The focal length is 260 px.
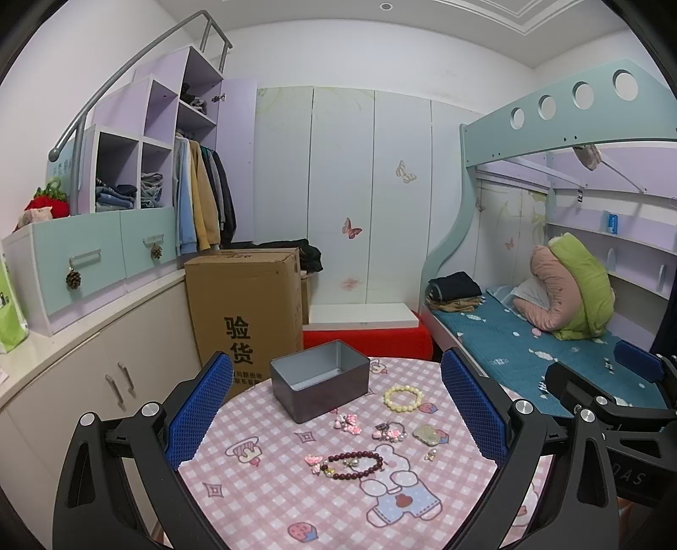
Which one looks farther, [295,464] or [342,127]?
[342,127]

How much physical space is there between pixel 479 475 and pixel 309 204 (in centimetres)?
160.0

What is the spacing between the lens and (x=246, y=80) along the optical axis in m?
1.277

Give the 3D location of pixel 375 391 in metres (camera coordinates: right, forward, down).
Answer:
(0.074, 0.436, 0.196)

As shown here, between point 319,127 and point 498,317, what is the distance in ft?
5.418

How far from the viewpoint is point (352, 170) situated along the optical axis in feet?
5.100

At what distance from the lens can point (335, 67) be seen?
1354 millimetres

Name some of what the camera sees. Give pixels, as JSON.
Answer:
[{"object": "open grey metal tin", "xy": [320, 379]}, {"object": "cream bracelet", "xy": [403, 398]}, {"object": "round pink checked table", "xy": [262, 503]}]

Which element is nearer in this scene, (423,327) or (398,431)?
(398,431)

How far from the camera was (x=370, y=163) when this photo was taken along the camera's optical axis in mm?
1545

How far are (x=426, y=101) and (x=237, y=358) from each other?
6.411 ft

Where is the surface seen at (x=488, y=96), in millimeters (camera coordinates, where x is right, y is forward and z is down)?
(1226, 1400, -1469)

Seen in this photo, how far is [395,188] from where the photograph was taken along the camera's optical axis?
159.2 cm

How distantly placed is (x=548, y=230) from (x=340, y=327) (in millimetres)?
1903

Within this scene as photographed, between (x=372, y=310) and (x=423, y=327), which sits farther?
(x=372, y=310)

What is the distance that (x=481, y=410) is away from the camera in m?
0.070

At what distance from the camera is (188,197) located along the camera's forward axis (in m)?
1.020

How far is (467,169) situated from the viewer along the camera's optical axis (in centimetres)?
152.4
